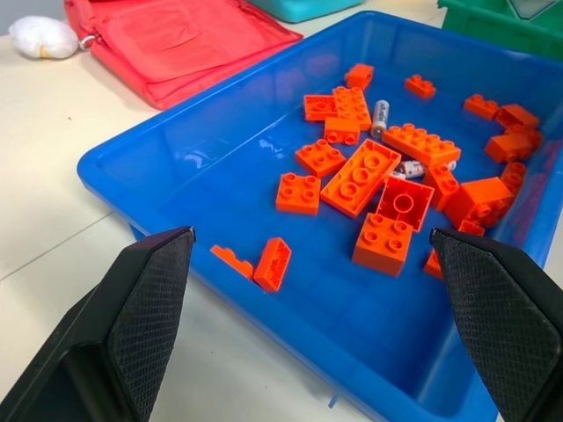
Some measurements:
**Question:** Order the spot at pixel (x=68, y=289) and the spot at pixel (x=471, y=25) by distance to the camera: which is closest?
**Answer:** The spot at pixel (x=68, y=289) is in front.

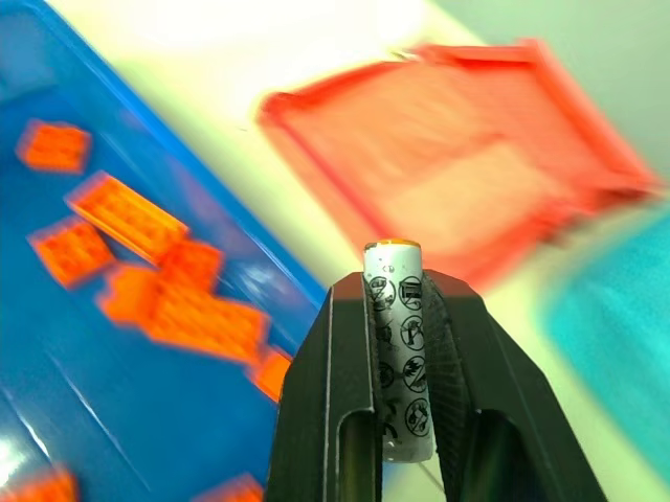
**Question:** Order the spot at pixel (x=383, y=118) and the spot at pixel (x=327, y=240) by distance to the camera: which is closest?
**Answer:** The spot at pixel (x=327, y=240) is in front.

